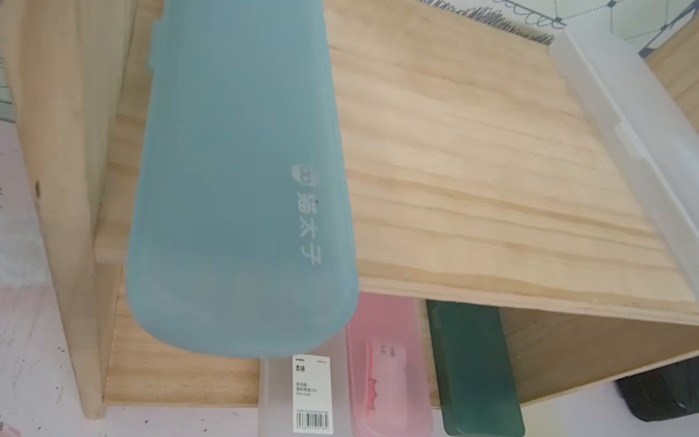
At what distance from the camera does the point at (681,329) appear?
0.335 m
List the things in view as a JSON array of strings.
["blue plastic case", "pink plastic case", "dark green plastic case", "clear plastic case with a barcode label", "long frosted clear case", "wooden shelf unit", "black object"]
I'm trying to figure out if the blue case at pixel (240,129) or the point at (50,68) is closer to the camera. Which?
the point at (50,68)
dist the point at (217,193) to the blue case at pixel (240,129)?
0.029 m
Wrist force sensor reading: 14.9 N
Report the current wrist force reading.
14.9 N
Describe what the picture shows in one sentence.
Several translucent plastic cases in different colours sit on and around a light wooden shelf unit, with a blue one closest to the camera.
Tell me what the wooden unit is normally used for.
Storing or displaying items
